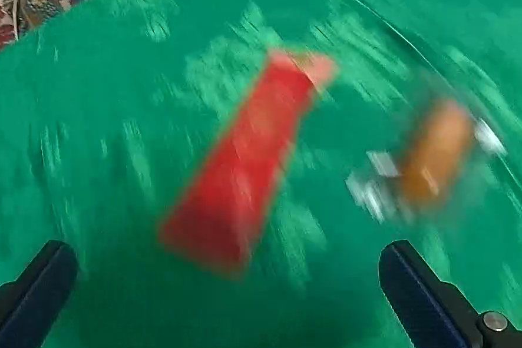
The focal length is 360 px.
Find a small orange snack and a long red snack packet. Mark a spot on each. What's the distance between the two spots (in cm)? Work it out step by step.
Small orange snack: pixel (428, 169), depth: about 15.3 cm
Long red snack packet: pixel (219, 216), depth: about 15.3 cm
Difference across the image: about 10.0 cm
Depth difference = 15.3 - 15.3 = 0.0 cm
Total distance = sqrt(difference across the image^2 + depth difference^2) = sqrt(10.0^2 + 0.0^2) = 10.0 cm
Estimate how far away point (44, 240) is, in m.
0.19
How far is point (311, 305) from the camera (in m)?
0.15
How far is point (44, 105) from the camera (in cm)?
24.8
